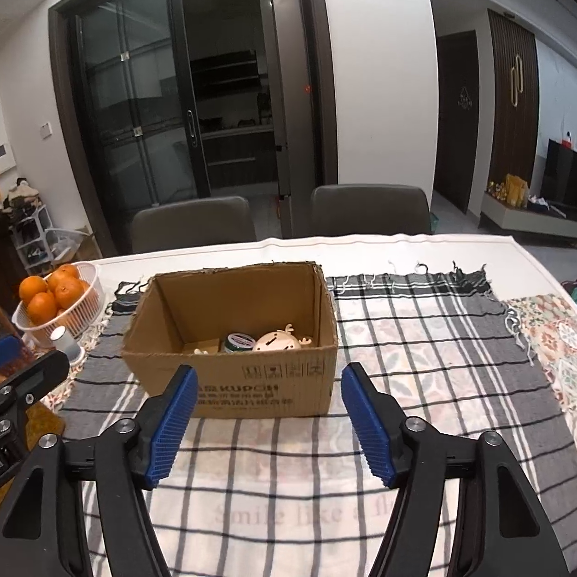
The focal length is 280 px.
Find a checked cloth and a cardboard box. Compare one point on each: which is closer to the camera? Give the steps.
Checked cloth: at (257, 497), depth: about 27.3 cm
Cardboard box: at (183, 307), depth: about 41.6 cm
Comparison: 27.3 < 41.6
Closer to the camera: checked cloth
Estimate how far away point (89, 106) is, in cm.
116.6
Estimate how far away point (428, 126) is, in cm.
115.1
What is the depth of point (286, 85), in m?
1.274
